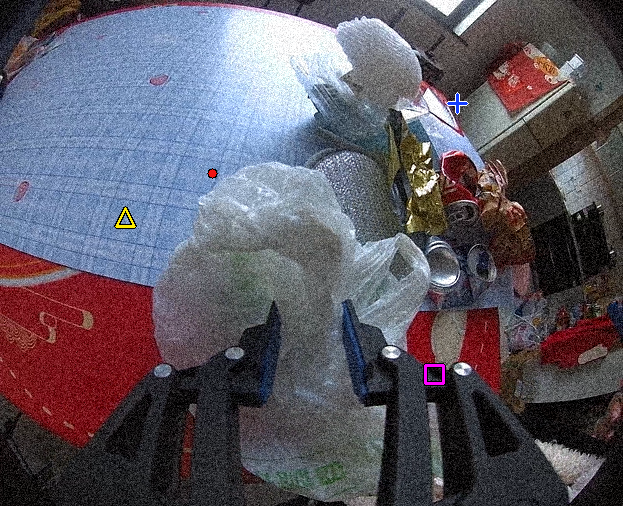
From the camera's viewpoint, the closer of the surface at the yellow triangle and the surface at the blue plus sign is the surface at the yellow triangle.
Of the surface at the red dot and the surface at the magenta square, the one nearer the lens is the surface at the magenta square.
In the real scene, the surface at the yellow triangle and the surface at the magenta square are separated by 213 mm, point to point.
